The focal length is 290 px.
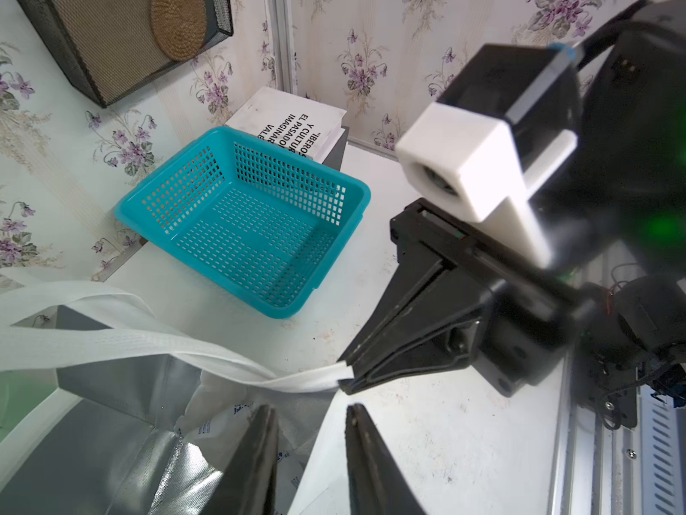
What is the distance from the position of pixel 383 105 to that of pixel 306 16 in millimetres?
252

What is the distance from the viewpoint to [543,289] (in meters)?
0.136

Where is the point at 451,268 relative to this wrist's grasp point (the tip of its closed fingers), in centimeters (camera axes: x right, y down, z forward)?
(6.3, -4.4, 5.5)

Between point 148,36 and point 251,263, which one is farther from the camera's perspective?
point 251,263

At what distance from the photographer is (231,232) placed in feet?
1.762

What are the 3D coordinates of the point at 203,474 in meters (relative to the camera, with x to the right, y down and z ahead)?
(-0.172, 0.249, 0.340)

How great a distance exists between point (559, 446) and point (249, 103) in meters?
0.766

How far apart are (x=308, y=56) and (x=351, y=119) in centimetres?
17.8

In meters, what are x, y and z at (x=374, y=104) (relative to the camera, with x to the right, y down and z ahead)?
(0.073, -0.354, 0.718)

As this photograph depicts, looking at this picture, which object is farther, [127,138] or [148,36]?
[127,138]

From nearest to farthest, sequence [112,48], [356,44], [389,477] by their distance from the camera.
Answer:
[389,477]
[112,48]
[356,44]

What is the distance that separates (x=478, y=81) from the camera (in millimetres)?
92

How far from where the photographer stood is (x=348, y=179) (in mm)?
482

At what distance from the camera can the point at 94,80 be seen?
31.3 centimetres

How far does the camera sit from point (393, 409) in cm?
40.3

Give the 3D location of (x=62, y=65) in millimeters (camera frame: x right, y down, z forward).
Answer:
(-353, -226, 325)

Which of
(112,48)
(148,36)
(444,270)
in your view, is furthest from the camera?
(148,36)

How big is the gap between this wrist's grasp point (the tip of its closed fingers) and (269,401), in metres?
0.282

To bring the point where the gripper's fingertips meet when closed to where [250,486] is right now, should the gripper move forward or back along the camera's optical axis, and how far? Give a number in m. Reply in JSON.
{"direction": "back", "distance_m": 0.032}

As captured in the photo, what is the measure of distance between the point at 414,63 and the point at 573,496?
27.67 inches

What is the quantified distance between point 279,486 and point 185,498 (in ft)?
0.398

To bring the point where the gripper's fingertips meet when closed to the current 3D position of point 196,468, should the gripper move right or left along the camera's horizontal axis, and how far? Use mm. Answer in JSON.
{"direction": "left", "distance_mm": 172}

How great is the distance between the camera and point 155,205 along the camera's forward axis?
47.6cm

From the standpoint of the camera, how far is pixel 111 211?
0.476 meters

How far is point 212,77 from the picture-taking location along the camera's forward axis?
1.888 feet

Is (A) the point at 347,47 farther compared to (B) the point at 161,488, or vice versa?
(A) the point at 347,47

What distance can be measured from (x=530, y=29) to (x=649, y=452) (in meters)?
0.600
